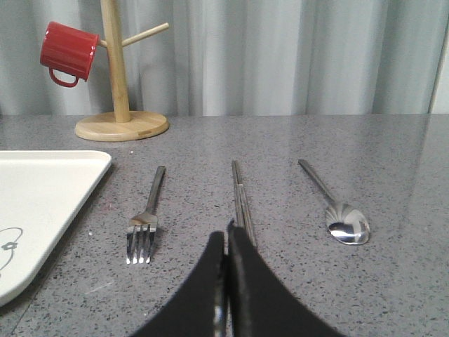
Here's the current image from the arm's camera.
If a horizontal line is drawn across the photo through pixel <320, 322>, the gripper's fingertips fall above it.
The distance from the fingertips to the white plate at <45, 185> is 33.0 cm.
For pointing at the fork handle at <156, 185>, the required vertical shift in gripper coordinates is down.
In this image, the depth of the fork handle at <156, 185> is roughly 38.3 cm.
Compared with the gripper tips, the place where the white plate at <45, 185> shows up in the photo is higher.
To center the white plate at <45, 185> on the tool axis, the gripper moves 19.8 cm to the left and 8.9 cm down.
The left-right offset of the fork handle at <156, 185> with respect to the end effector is 7.7 cm to the left.
